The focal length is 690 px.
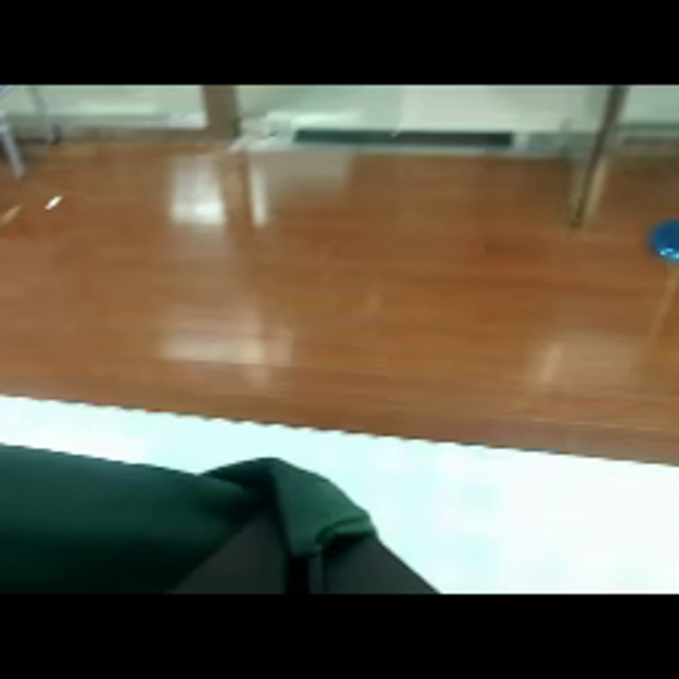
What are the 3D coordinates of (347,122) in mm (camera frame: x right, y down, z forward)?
(142, -692, 1886)

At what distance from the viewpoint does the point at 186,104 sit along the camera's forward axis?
189.7 centimetres

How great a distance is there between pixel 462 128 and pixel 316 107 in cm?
39.6

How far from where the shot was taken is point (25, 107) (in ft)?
6.288

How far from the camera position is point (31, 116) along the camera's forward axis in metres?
1.932

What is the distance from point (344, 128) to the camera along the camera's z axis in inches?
74.92

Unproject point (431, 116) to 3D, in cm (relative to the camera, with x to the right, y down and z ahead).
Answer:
(36.8, -70.1, 186.9)

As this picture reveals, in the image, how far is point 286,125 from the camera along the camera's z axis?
75.33 inches

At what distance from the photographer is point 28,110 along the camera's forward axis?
192.2 centimetres

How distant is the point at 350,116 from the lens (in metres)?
1.882

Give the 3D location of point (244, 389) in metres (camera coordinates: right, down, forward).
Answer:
(-0.085, 0.020, 1.168)

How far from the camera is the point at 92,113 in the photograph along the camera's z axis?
6.330 feet

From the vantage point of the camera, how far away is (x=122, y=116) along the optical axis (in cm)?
192.3
